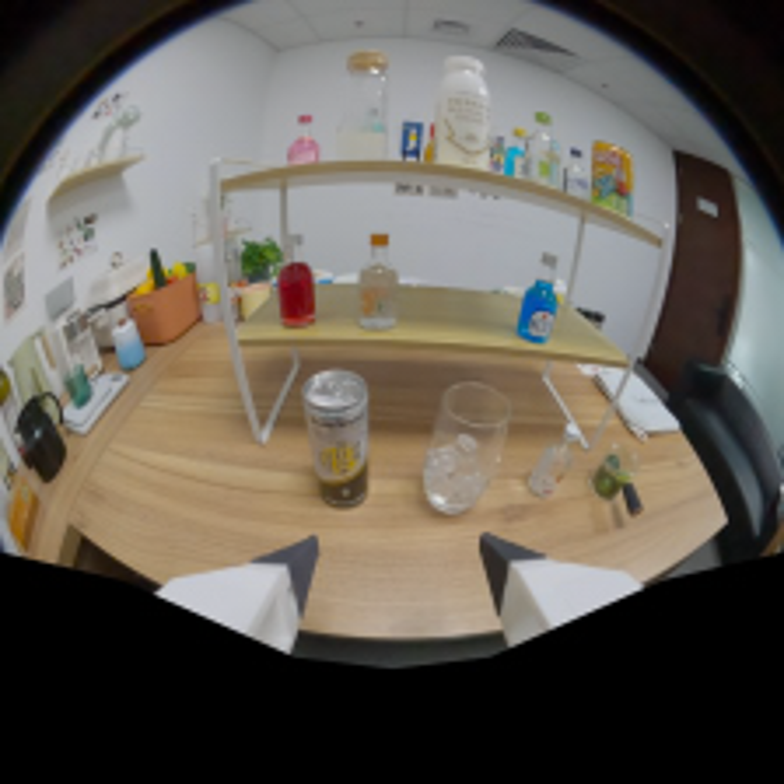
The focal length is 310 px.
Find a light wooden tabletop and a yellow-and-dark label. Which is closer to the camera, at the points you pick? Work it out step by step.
Light wooden tabletop: pixel (194, 491), depth ≈ 30.8 cm
Yellow-and-dark label: pixel (337, 439), depth ≈ 25.0 cm
Depths: 25.0 < 30.8
Closer: yellow-and-dark label
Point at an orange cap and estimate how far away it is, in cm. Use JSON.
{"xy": [379, 239], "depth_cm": 26.4}
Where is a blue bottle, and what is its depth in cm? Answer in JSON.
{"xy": [540, 309], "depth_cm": 28.6}
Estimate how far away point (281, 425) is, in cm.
41.8
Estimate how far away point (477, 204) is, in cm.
168.7
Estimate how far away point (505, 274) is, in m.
1.978
